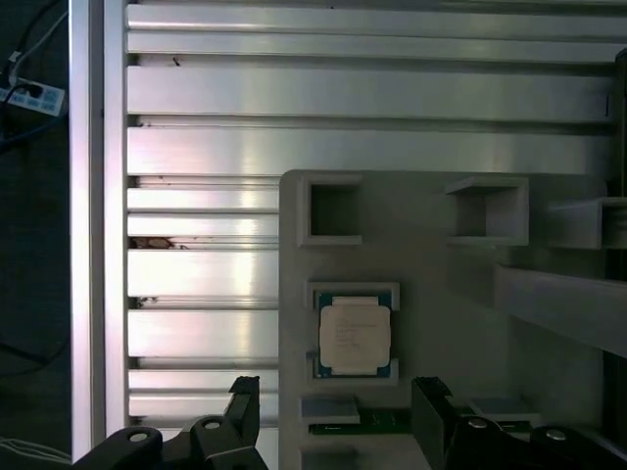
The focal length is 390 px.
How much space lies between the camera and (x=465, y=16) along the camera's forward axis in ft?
0.84

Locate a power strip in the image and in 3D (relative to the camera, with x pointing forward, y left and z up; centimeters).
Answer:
[24,95], at (103.0, 77.6, 38.9)

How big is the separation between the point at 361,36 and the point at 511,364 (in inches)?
9.43

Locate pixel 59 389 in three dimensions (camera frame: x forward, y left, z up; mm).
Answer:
(1082, 718, -422)

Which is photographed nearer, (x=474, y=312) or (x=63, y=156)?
(x=474, y=312)

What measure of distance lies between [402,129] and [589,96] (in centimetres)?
12.9

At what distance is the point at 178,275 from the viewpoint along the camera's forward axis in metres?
0.25

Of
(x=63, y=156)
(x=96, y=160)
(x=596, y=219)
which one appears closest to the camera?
(x=596, y=219)

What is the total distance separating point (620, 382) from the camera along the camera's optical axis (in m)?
0.25

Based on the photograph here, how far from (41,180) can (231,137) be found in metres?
1.07

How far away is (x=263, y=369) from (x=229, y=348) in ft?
0.09

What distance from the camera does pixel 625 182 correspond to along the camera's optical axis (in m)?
0.24

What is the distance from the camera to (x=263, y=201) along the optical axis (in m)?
0.25

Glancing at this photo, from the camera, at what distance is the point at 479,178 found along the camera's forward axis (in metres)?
0.21

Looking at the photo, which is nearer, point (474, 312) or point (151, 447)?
point (151, 447)

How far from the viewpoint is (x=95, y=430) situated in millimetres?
253

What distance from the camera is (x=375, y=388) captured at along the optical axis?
25.3 centimetres

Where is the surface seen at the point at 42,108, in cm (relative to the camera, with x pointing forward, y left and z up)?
(103.7, 73.3, 35.7)
